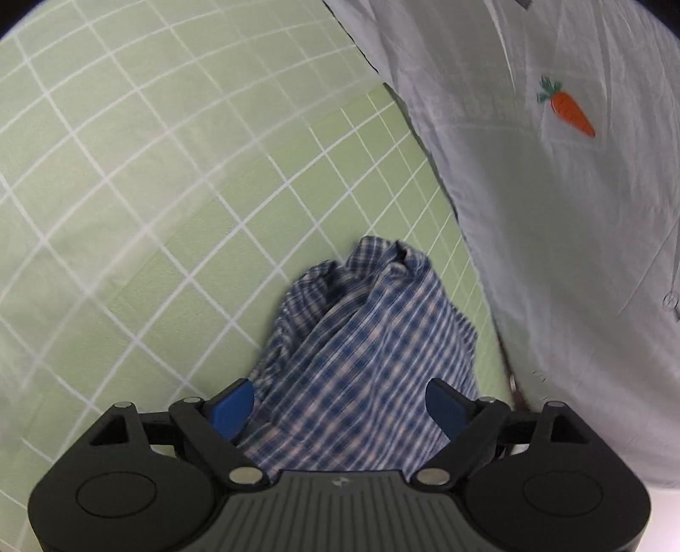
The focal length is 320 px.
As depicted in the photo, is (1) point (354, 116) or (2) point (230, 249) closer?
(2) point (230, 249)

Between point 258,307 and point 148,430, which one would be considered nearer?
point 148,430

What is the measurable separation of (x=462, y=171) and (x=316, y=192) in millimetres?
209

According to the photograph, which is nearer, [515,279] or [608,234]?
[608,234]

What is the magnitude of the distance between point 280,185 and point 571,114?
273 mm

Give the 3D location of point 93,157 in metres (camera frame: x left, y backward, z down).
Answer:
(0.120, -0.108, -0.073)

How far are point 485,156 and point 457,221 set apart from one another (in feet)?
0.32

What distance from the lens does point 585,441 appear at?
0.06 meters

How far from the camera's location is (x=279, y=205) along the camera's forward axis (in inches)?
7.51

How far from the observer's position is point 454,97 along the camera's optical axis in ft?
0.85

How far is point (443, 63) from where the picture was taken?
23.2cm

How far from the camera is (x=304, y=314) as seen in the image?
0.20 metres

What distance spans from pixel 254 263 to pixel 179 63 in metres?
0.14

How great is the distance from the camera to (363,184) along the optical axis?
245 millimetres

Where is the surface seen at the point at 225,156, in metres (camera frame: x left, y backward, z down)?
(0.065, -0.161, -0.087)

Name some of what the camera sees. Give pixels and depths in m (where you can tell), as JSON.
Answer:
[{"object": "green grid mat", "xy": [148, 191], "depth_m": 0.133}, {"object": "blue plaid garment", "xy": [361, 339]}]

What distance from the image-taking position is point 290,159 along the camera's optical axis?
19.3cm

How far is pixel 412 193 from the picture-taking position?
0.30 m
